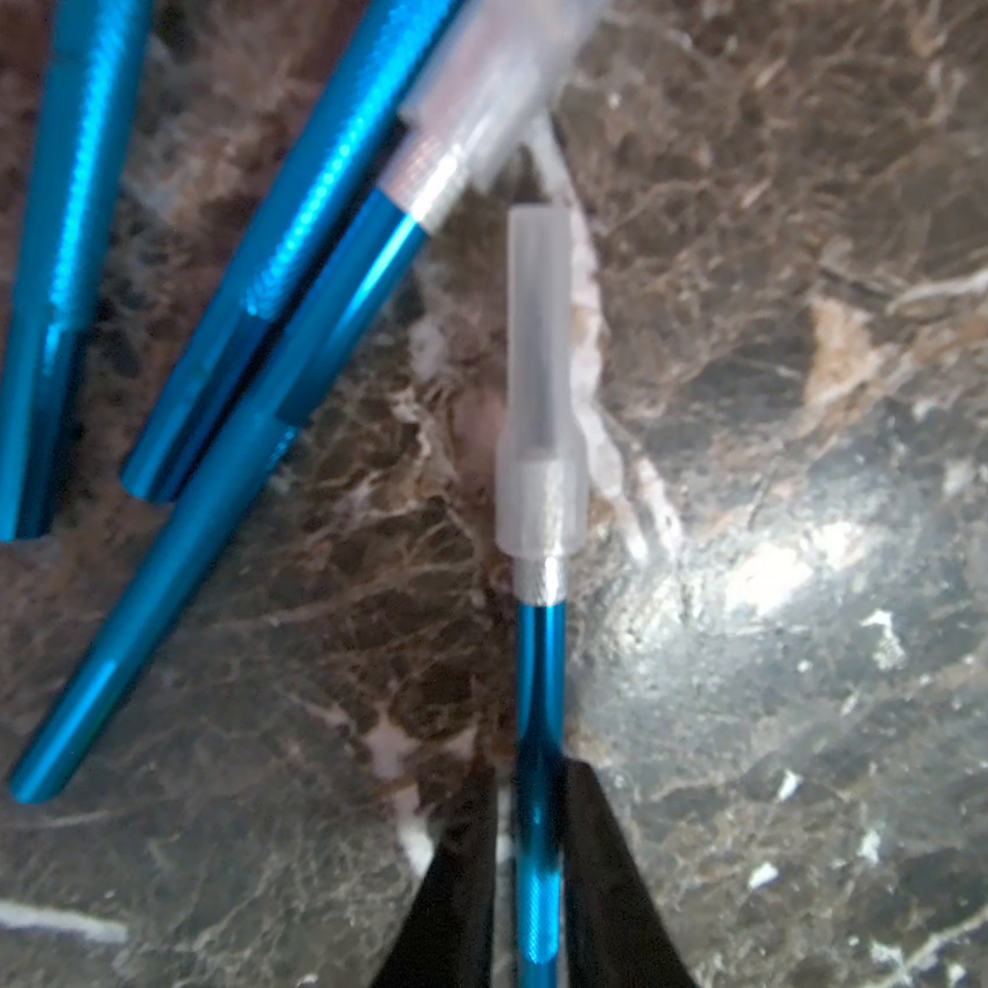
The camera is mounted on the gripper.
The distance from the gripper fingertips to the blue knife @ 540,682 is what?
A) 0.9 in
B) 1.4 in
A
